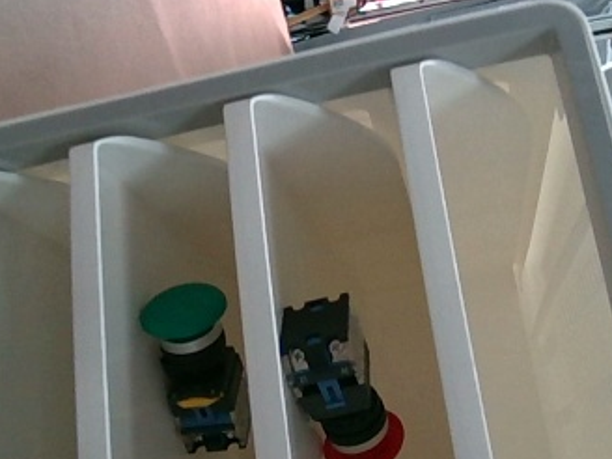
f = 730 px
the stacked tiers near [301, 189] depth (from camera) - 0.36 meters
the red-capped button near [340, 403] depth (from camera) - 0.30 meters
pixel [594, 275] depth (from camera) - 0.26 meters
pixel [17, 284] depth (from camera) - 0.33 meters
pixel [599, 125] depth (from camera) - 0.26 meters
